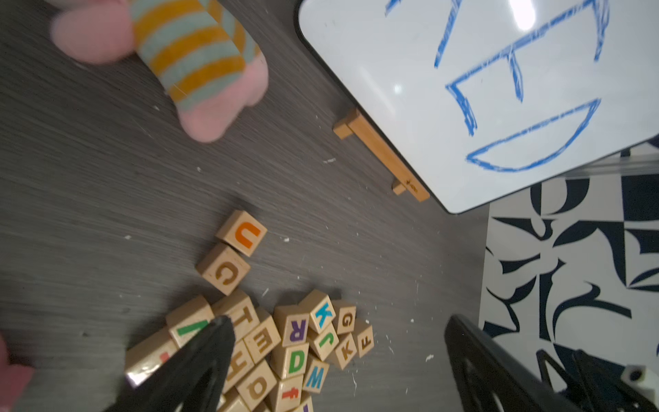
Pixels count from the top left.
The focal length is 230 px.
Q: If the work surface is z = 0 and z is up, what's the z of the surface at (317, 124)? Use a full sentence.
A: Relative to the work surface, the height of the surface at (317, 124) is 0.0 cm.
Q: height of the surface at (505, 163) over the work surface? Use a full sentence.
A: Relative to the work surface, the height of the surface at (505, 163) is 15.7 cm.
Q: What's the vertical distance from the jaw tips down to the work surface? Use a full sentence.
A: To bring its tips level with the work surface, the hand must descend 17.3 cm.
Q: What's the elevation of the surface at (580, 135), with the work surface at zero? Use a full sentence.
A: The surface at (580, 135) is 23.7 cm above the work surface.
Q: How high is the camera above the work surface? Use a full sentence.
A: The lens's height over the work surface is 24.6 cm.
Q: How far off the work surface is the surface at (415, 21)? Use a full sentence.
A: The surface at (415, 21) is 13.7 cm above the work surface.
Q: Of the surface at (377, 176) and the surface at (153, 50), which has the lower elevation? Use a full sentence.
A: The one that's lower is the surface at (377, 176).
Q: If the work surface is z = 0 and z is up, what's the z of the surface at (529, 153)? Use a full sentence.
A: The surface at (529, 153) is 18.4 cm above the work surface.
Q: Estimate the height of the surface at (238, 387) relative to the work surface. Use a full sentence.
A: Measured up from the work surface, the surface at (238, 387) is at 2.8 cm.
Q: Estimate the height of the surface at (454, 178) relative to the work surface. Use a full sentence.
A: The surface at (454, 178) is 9.2 cm above the work surface.
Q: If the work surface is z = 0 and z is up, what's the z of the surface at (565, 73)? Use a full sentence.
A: Relative to the work surface, the height of the surface at (565, 73) is 23.0 cm.
